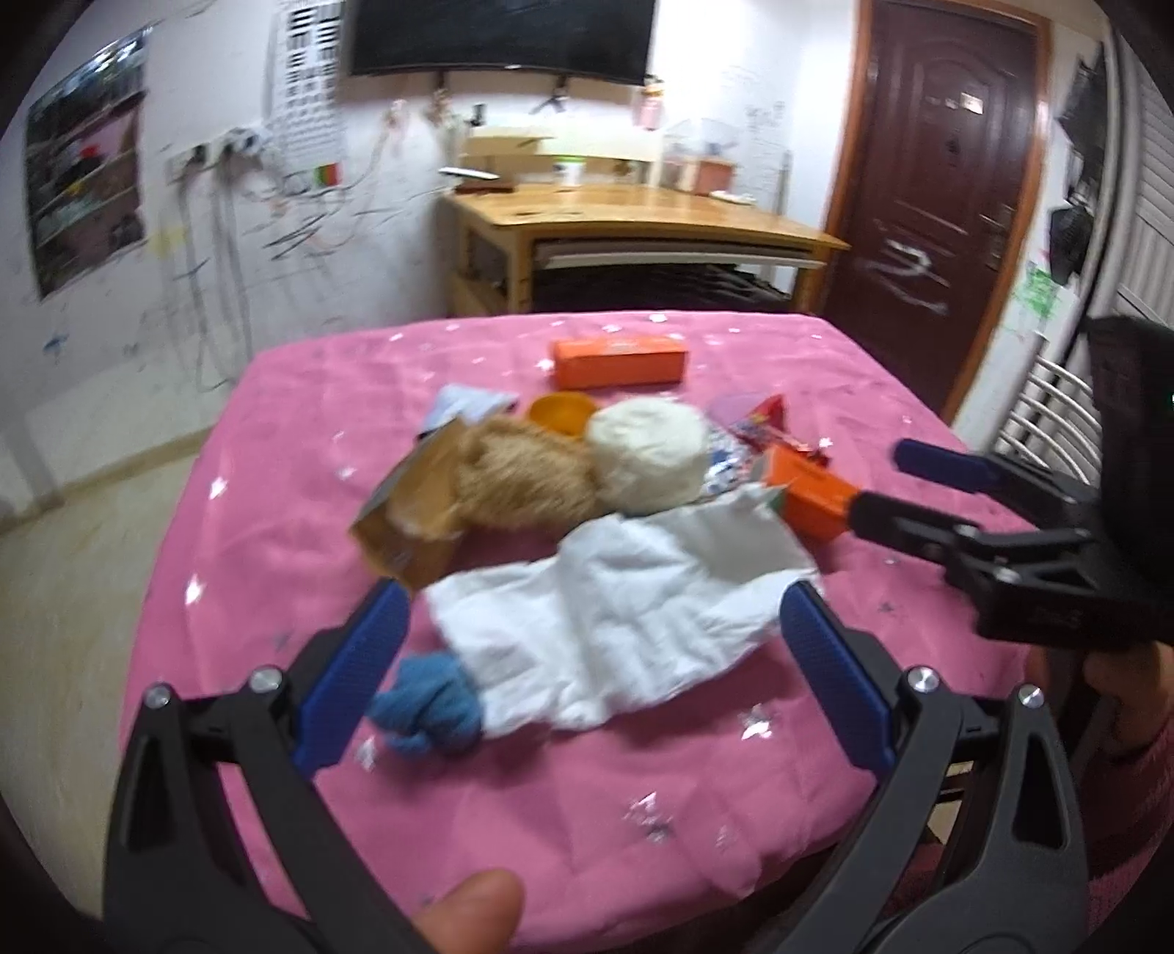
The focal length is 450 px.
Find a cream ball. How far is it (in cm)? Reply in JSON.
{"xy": [650, 456], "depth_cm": 17.3}
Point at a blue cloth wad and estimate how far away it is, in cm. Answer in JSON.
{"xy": [430, 709], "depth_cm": 10.8}
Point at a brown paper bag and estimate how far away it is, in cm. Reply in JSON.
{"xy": [412, 514], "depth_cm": 16.2}
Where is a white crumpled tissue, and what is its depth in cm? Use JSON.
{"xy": [624, 610], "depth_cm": 14.5}
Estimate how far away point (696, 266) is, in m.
1.476
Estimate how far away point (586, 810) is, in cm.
11.0
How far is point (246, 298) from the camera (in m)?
1.040
